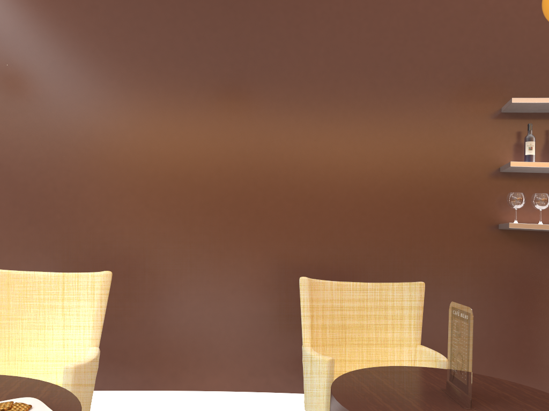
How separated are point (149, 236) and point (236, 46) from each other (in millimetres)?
1554

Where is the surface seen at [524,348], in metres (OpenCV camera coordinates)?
(1.77, 1.02, 3.37)

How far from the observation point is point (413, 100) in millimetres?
3605

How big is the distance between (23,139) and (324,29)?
7.59ft

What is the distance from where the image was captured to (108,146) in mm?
3373

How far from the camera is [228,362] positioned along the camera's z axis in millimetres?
3420

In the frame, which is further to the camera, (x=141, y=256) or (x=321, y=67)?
(x=321, y=67)

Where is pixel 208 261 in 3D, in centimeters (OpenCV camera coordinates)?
(-48, 41, 345)

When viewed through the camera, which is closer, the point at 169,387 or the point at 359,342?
the point at 359,342

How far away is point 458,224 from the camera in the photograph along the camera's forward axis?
351 centimetres

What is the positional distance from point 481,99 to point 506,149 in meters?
0.41

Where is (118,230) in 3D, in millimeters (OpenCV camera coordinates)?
(-1102, 180, 3354)

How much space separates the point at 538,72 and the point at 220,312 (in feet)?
9.58

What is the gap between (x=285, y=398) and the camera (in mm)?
3542

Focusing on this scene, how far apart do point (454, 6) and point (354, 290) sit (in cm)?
237

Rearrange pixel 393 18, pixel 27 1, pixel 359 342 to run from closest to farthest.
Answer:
pixel 359 342, pixel 27 1, pixel 393 18

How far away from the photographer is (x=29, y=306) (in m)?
2.31

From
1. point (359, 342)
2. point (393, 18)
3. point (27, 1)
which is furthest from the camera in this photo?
point (393, 18)

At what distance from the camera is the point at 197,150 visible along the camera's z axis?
11.4 feet

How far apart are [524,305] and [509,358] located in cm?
39

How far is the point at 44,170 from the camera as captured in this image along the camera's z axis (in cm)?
327

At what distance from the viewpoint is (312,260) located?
3.52 m

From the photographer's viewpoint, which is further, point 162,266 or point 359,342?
point 162,266
